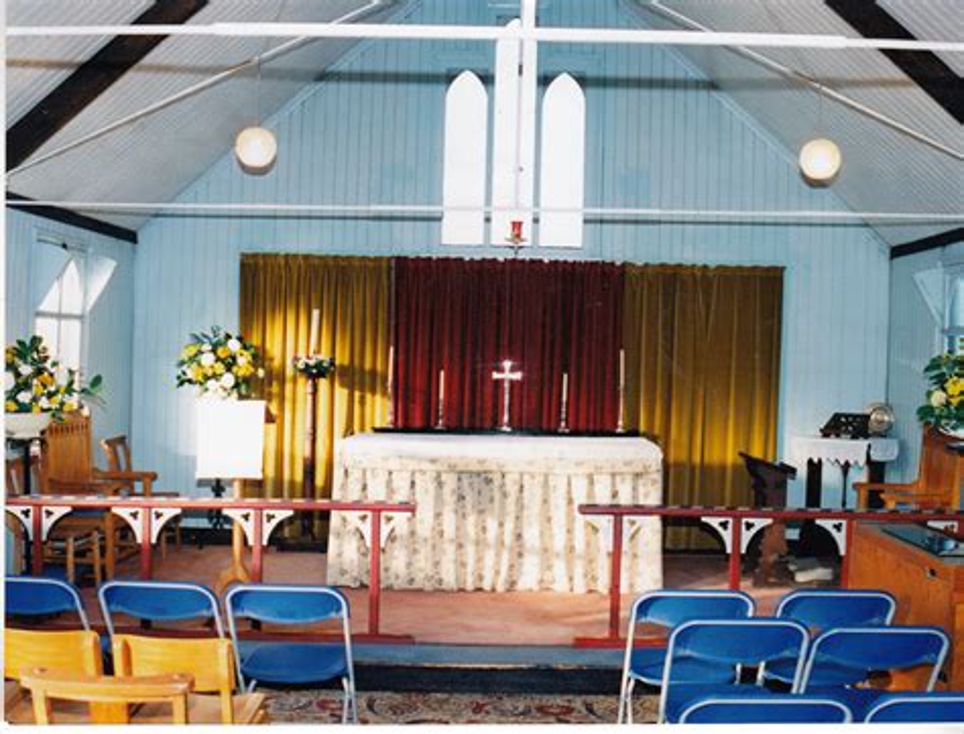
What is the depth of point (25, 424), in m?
6.902
